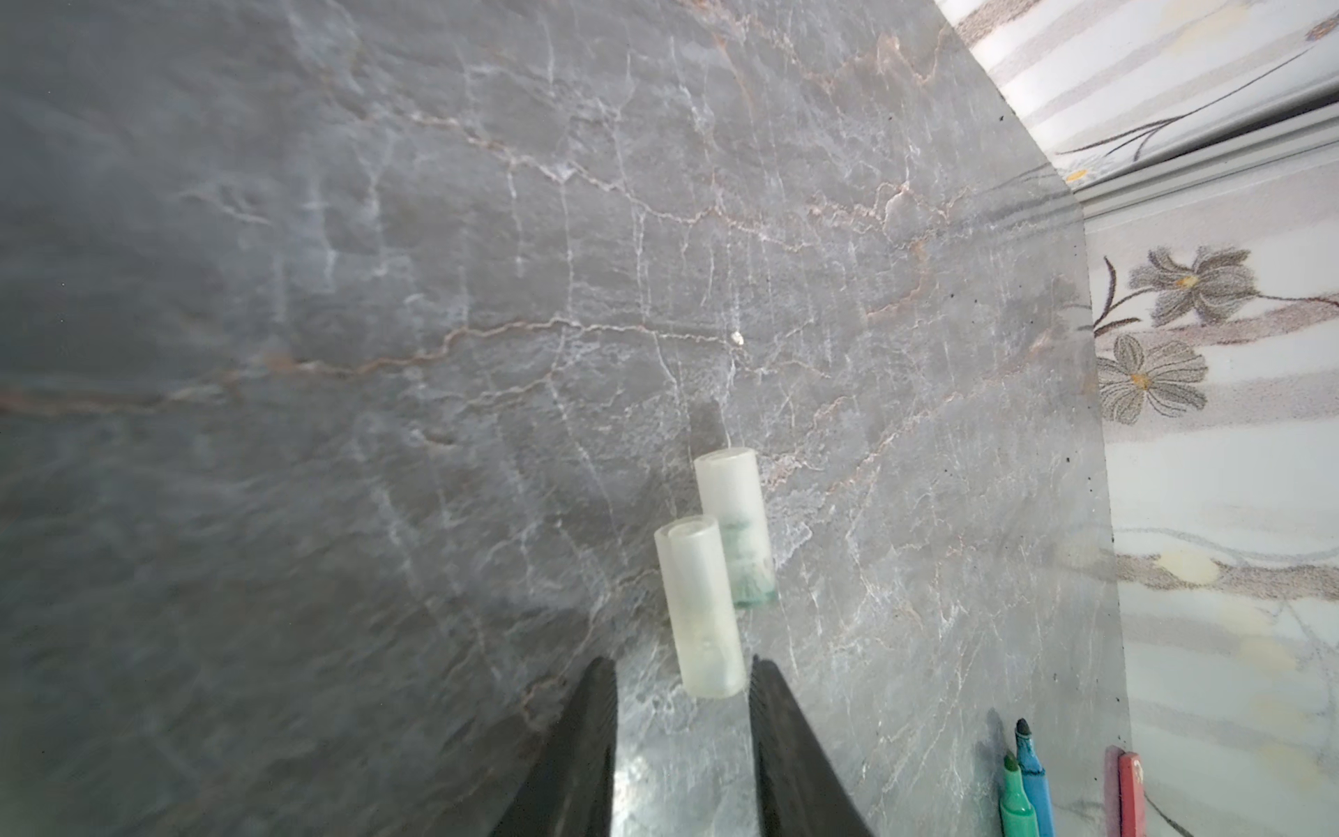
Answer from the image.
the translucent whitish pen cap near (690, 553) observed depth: 104mm
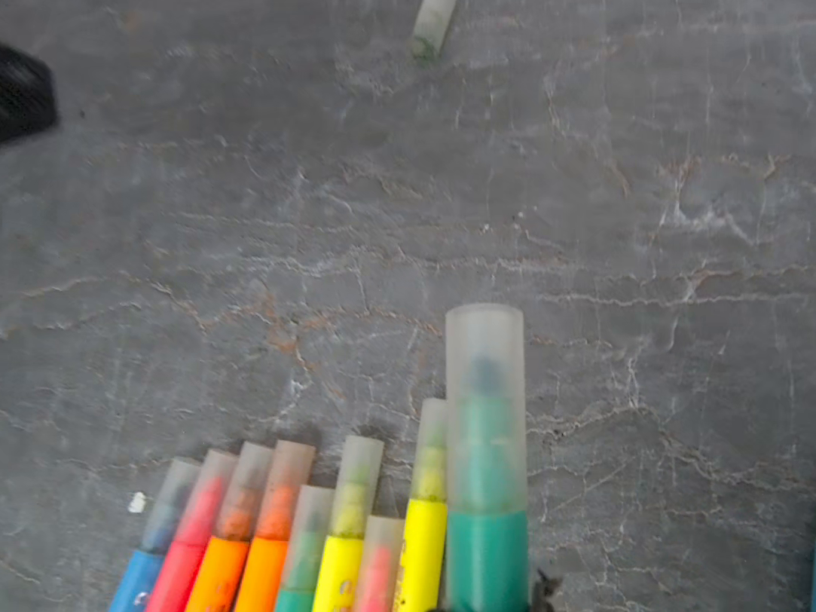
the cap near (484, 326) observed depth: 95mm
